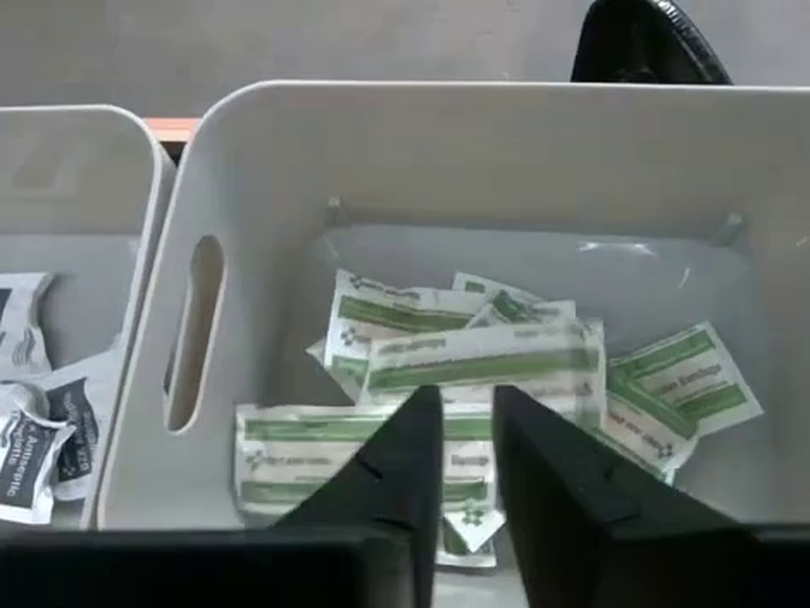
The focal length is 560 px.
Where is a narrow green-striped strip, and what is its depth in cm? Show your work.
Position in the image: (497, 369)
Edges: (368, 381), (590, 359)
Apparent span = √((590 − 368)² + (381 − 359)²) = 223 px
True span ≈ 7.9 cm
Distance = focal length × true span / apparent span = 560 × 7.9 / 223 = 19.8 cm
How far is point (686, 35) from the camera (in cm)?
18.3
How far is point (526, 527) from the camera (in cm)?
8.7
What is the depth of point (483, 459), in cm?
17.4
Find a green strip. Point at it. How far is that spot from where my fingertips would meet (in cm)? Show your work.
Where the fingertips would meet: at (474, 404), depth ≈ 10.9 cm
Green strip: at (654, 362), depth ≈ 19.3 cm
Ahead = object depth − fingertip depth = 19.3 − 10.9 = 8.4 cm
Right of the fingertips ≈ 7.0 cm
Down from the fingertips ≈ 0.0 cm
Straight-line distance = √(ahead² + right² + down²) = √(8.4² + 7.0² + 0.0²) = 10.9 cm
